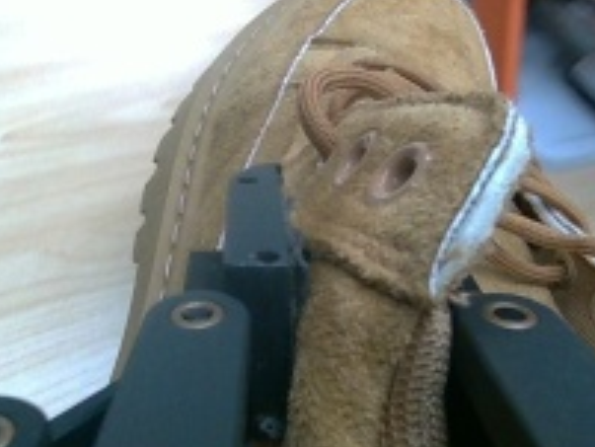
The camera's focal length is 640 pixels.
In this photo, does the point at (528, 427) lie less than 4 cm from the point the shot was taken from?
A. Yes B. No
B.
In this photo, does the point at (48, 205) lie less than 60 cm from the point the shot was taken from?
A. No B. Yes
B.
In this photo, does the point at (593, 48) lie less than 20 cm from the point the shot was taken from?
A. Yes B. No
B.
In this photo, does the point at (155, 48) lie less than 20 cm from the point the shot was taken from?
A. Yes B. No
B.
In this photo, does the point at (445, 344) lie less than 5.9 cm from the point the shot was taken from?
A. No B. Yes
A.
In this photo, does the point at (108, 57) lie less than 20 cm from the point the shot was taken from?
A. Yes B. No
B.
